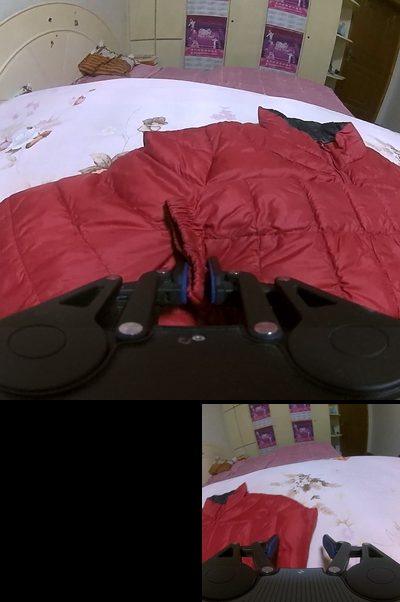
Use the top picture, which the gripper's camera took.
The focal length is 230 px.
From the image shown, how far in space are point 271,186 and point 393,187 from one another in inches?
7.73

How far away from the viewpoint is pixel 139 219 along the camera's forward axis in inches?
6.52

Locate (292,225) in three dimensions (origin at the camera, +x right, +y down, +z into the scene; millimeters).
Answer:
(76, 20, 176)

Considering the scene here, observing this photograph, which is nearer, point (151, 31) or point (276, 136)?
point (276, 136)

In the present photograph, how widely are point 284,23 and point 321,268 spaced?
2323mm

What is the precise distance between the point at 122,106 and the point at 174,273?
33.0 centimetres

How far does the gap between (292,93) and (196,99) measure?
115.4 centimetres

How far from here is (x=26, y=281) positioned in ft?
0.380

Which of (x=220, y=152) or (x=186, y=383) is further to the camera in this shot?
(x=220, y=152)

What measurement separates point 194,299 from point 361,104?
3.332 m

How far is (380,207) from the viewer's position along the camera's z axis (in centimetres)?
19.8

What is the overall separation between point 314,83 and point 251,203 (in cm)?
188.9

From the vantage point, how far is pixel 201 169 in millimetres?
210

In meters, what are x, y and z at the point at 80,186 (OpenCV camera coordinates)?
(-0.109, -0.013, 0.190)

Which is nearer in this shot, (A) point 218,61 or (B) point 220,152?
(B) point 220,152

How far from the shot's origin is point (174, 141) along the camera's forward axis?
0.753 feet

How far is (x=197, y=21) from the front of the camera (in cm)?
166.7

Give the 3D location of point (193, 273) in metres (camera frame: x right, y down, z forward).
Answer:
(-0.004, 0.041, 0.122)

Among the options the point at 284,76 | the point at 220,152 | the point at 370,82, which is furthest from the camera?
the point at 370,82

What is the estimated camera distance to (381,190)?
21.8 cm

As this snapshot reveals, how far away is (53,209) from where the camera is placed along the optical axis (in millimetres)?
163

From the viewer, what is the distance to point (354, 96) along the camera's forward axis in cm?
224.0

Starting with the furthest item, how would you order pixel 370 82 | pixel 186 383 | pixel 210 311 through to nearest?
pixel 370 82 → pixel 210 311 → pixel 186 383
